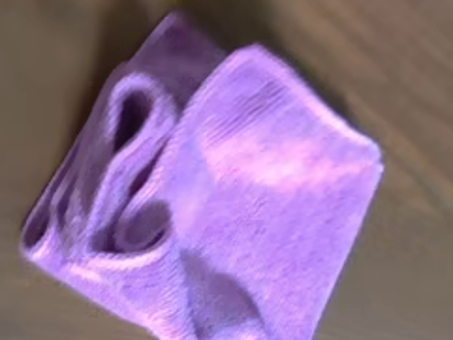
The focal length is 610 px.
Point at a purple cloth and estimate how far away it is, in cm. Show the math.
Location: (194, 222)
Endpoints: (143, 325), (292, 70)
Size in the image = √((292 − 143)² + (325 − 70)²) = 295 px
Real size ≈ 9.9 cm
Depth = focal length × real size / size in the image = 610 × 9.9 / 295 = 20.5 cm
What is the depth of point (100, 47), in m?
0.232
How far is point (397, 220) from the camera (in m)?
0.356
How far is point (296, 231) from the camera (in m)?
0.254
